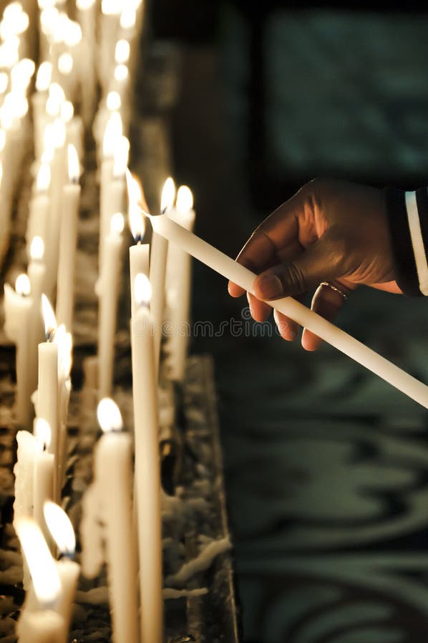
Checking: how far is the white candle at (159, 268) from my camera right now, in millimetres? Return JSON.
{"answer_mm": 1010}
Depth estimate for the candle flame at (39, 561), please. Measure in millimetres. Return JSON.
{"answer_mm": 726}
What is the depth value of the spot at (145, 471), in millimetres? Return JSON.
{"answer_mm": 818}
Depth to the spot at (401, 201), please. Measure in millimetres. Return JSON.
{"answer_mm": 1208}
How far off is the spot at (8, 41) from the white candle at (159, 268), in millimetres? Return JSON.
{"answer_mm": 572}
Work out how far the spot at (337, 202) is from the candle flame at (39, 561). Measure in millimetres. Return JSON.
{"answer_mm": 586}
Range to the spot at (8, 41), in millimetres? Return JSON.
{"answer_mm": 1472}
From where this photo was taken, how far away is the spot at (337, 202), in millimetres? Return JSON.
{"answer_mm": 1213}
